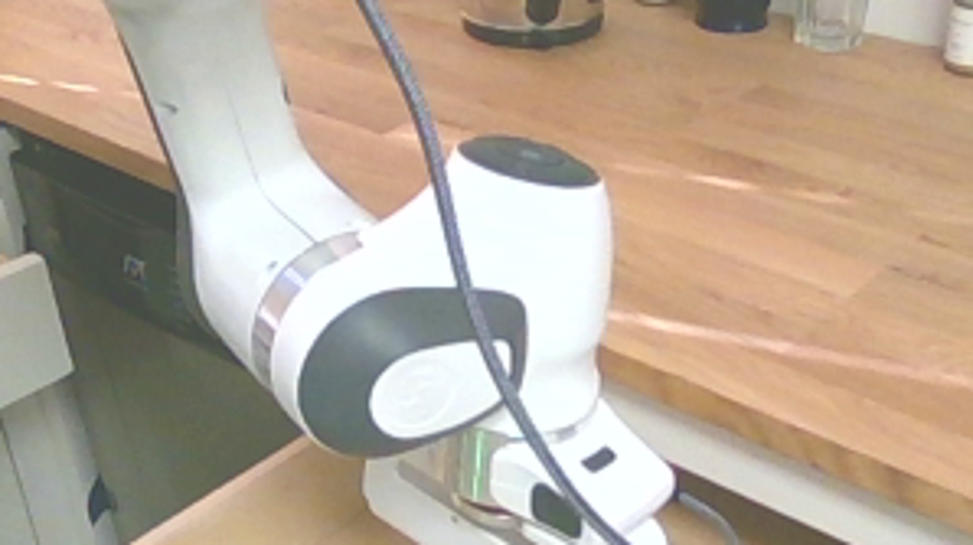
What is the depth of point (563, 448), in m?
0.632
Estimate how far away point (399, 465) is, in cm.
72.6
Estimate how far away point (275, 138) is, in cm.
60.2
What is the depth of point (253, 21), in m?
0.556
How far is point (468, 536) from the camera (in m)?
0.698
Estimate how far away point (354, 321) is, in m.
0.533
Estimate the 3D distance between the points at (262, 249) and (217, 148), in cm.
5.1
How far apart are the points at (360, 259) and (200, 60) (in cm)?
11.0
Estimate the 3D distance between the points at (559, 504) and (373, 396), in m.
0.123
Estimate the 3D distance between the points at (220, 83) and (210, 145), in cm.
3.1
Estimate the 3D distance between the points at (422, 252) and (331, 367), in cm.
6.5
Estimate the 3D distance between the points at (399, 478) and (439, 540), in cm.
4.2
